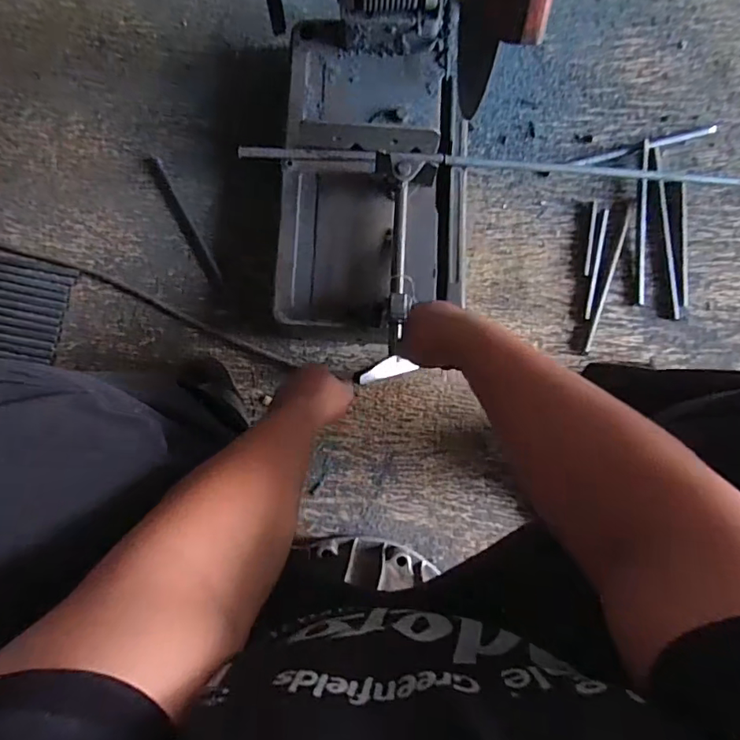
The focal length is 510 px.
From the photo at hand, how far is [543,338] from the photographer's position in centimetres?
72.9

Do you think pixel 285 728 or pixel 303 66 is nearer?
pixel 285 728

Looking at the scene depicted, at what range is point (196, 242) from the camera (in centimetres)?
72.6

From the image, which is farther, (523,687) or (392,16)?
(392,16)

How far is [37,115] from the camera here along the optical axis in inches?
28.66

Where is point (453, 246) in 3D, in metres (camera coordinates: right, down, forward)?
(0.109, -0.163, 0.670)

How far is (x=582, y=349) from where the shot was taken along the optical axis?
72.7cm

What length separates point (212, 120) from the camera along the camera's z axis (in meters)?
0.74

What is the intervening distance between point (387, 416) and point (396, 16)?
1.721 ft

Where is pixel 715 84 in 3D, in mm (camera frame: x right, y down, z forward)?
(518, -430, 769)

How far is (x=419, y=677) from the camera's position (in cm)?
21.6

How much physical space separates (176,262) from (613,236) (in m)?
0.63

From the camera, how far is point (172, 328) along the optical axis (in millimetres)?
717

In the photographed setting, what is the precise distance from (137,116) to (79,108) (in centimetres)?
8.5

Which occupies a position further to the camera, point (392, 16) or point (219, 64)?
point (219, 64)

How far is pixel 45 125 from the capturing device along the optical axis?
28.65 inches

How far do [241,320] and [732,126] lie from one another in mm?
777

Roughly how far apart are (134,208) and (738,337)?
0.89 m

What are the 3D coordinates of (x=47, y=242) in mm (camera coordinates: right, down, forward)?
(-466, -185, 714)

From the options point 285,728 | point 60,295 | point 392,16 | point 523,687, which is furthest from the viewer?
point 60,295

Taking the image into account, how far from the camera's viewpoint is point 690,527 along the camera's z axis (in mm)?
238

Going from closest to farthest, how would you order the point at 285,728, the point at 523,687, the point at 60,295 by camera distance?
the point at 285,728 < the point at 523,687 < the point at 60,295

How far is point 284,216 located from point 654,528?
56.3 centimetres
